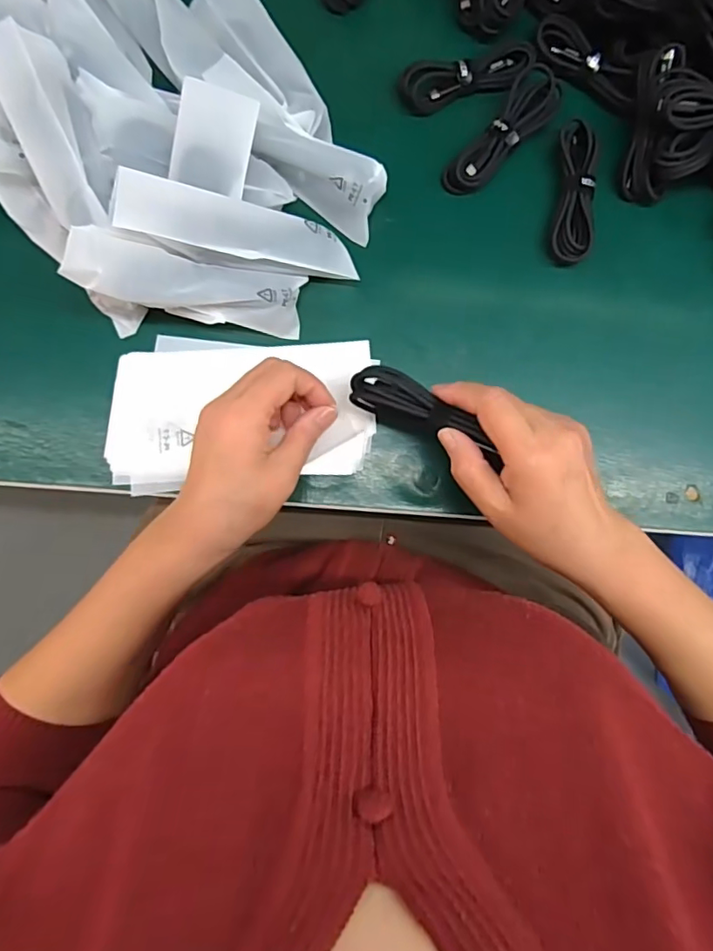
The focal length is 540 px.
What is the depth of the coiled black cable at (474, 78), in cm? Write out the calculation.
Endpoints: (398, 97), (535, 55)
Physical size ≈ 11.3 cm
Size in pixels = √((535 - 398)² + (97 - 55)²) = 143 px
Depth = focal length · physical size / size in pixels = 540 · 11.3 / 143 = 42.7 cm
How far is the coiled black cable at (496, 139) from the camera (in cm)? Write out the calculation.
Endpoints: (552, 72), (453, 194)
Physical size ≈ 12.2 cm
Size in pixels = √((552 - 453)² + (194 - 72)²) = 157 px
Depth = focal length · physical size / size in pixels = 540 · 12.2 / 157 = 42.0 cm
